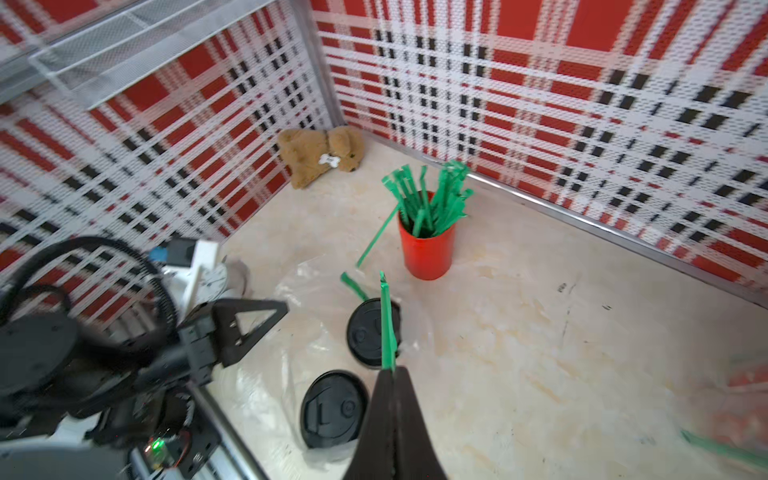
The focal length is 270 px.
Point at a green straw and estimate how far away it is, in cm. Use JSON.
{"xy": [388, 221], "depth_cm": 66.9}
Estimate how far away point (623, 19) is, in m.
0.373
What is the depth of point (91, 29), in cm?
40.8
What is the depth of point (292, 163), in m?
0.693
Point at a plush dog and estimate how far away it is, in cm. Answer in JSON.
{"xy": [313, 151], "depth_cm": 71.6}
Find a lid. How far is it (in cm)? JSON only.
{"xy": [334, 404], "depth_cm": 32.3}
